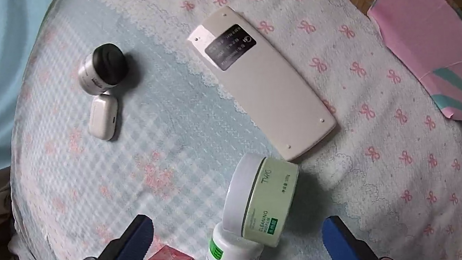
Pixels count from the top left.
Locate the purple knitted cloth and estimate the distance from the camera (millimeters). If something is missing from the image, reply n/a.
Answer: n/a
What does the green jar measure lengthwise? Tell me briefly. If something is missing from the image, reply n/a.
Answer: The longest measurement of the green jar is around 64 mm.
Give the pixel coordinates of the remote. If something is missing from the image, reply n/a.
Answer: (263, 86)
